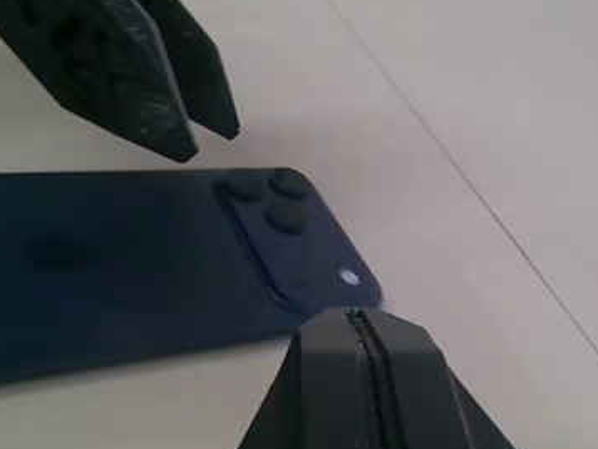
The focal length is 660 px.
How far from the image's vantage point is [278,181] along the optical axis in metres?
0.251

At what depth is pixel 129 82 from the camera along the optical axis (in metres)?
0.159

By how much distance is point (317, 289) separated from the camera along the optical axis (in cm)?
21.8

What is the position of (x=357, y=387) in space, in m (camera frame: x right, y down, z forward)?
(0.006, 0.017, 0.069)

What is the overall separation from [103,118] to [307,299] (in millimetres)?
84

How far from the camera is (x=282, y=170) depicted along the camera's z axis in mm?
260

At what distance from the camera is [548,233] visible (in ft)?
1.053

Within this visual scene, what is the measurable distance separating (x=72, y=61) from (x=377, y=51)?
0.281m

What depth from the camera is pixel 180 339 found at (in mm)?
190

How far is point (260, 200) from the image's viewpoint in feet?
0.799

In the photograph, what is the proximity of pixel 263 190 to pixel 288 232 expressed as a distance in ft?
0.079

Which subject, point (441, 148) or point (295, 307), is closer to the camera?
point (295, 307)

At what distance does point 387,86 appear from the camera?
38.2cm

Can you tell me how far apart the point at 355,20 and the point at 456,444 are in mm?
402

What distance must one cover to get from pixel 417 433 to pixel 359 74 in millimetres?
335

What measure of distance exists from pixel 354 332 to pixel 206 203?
15.7cm

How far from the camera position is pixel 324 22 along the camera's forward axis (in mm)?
418

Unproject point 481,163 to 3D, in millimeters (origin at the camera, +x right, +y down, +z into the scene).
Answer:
(95, -32, 351)

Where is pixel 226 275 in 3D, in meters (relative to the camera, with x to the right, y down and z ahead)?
(-0.023, 0.016, 0.210)
